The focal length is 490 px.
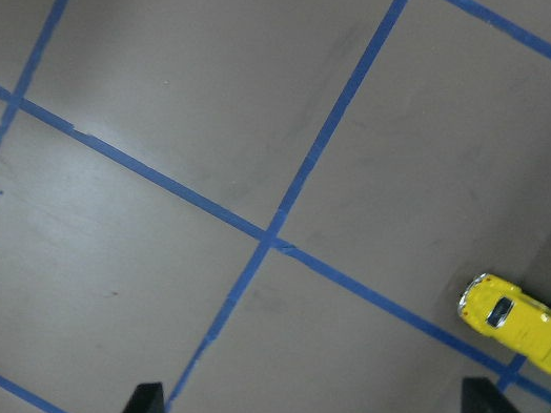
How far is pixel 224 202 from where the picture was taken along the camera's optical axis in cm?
41.6

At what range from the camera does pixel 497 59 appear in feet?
1.267

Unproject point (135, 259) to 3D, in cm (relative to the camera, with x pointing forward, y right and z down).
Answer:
(42.8, -12.3, 4.6)

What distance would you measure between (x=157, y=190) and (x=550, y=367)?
1.168 ft

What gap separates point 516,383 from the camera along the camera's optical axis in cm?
42.1

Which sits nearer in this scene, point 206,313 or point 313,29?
point 313,29

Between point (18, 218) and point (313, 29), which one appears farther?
point (18, 218)

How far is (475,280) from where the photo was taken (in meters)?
0.400

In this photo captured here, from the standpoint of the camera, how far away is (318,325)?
0.424m

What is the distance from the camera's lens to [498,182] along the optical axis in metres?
0.399

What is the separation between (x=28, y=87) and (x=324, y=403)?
0.376m

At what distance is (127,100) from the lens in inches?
16.16

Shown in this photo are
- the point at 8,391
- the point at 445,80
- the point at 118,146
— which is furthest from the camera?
the point at 8,391

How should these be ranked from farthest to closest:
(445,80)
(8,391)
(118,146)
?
1. (8,391)
2. (118,146)
3. (445,80)

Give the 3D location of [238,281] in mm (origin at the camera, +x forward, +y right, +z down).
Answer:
(423, -33, 65)

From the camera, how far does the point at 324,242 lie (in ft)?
1.359

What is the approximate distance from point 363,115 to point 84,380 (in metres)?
0.345

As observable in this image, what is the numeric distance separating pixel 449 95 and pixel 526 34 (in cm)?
7.4

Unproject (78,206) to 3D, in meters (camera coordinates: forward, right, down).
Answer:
(0.425, -0.172, 0.000)

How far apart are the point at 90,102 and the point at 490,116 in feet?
1.085

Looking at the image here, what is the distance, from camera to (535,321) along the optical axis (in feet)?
1.230

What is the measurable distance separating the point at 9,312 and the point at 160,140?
212mm
